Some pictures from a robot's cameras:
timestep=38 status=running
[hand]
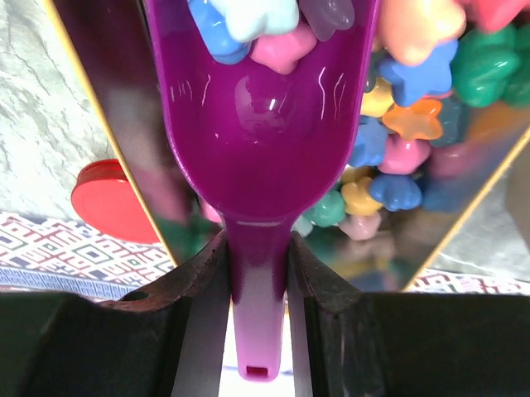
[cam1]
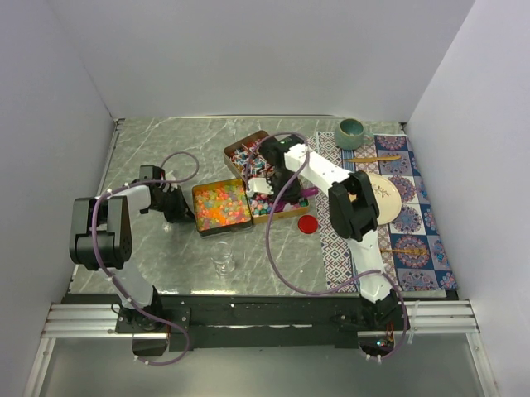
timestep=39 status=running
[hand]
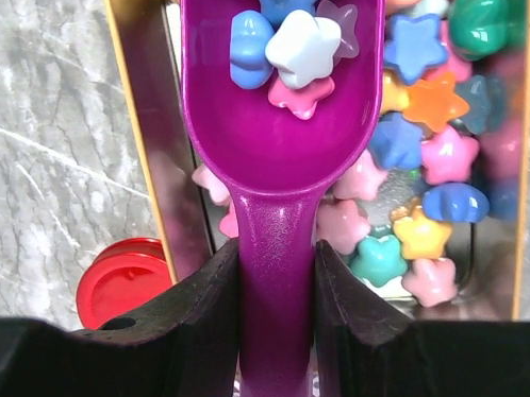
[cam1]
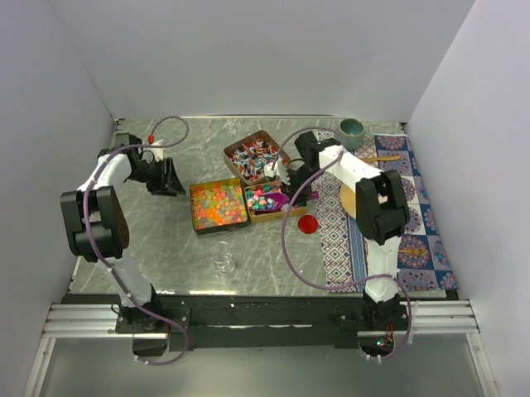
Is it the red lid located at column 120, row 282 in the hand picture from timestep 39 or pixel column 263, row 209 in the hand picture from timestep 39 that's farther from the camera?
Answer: the red lid located at column 120, row 282 in the hand picture from timestep 39
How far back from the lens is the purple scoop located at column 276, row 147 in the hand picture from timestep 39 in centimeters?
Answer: 13.8cm
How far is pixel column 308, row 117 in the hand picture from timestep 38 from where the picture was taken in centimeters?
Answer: 11.4cm
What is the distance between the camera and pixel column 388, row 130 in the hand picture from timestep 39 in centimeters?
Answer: 15.3cm
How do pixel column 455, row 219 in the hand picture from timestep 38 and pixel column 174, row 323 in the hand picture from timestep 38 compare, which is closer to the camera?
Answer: pixel column 174, row 323 in the hand picture from timestep 38
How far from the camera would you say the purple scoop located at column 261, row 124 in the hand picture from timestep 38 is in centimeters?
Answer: 11.7cm
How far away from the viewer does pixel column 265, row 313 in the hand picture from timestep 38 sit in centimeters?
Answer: 13.5cm
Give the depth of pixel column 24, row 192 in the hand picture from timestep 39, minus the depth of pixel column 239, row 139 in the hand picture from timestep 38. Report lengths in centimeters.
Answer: 8.3cm
